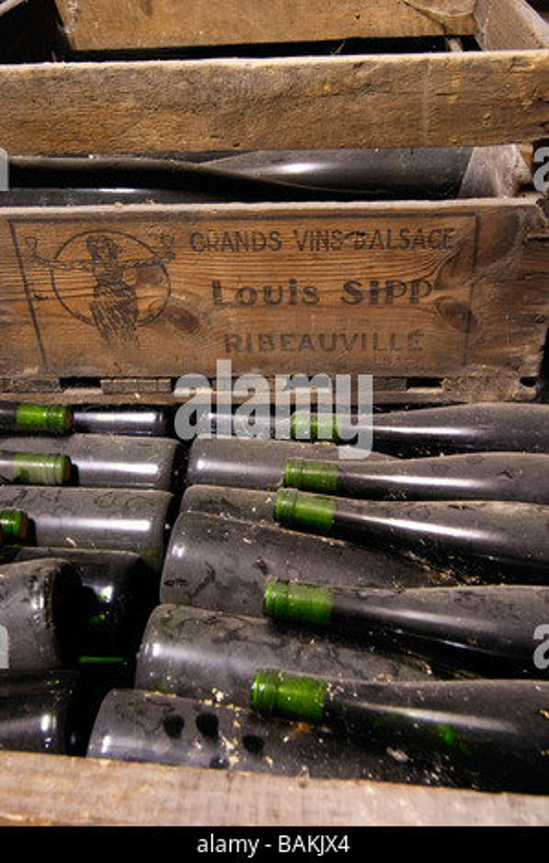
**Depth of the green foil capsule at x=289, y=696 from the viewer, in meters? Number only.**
0.657

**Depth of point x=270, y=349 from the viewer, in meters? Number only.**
0.954

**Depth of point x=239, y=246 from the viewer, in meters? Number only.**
0.884

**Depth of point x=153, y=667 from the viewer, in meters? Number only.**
0.726

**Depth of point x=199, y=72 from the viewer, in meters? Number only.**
0.796

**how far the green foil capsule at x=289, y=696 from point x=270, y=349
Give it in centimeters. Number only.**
39.1

